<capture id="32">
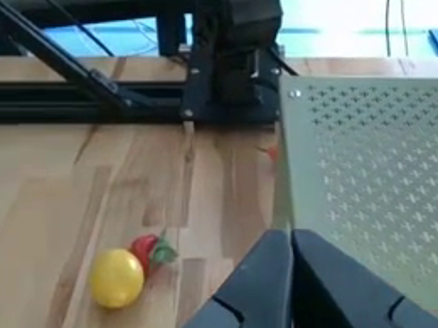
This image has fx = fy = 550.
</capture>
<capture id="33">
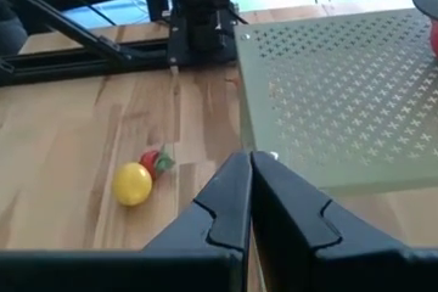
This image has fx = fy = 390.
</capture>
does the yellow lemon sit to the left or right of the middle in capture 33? left
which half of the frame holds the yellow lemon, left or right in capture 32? left
